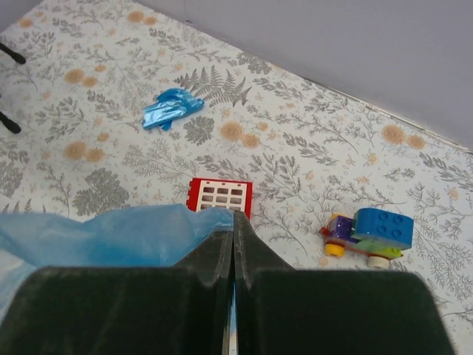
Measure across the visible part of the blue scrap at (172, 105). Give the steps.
Actual size ≈ 10.5 cm
Edges: (142, 125), (191, 94)
Apparent size = √((191 - 142)² + (125 - 94)²) = 58 px
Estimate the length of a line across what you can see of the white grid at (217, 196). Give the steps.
Actual size ≈ 7.3 cm
Edges: (198, 195), (245, 199)
Apparent size = √((245 - 198)² + (199 - 195)²) = 47 px
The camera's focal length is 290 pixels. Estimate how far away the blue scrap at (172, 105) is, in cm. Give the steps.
Depth = focal length × actual size / apparent size = 290 × 10.5 / 58 = 52.5 cm
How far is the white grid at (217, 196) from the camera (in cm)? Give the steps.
Depth = focal length × actual size / apparent size = 290 × 7.3 / 47 = 45.0 cm
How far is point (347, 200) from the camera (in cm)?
47.4
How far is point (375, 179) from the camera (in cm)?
48.7
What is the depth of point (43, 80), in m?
0.599
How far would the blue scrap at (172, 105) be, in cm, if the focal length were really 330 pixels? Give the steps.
Depth = focal length × actual size / apparent size = 330 × 10.5 / 58 = 59.7 cm
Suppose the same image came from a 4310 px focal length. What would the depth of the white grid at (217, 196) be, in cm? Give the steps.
Depth = focal length × actual size / apparent size = 4310 × 7.3 / 47 = 669.4 cm
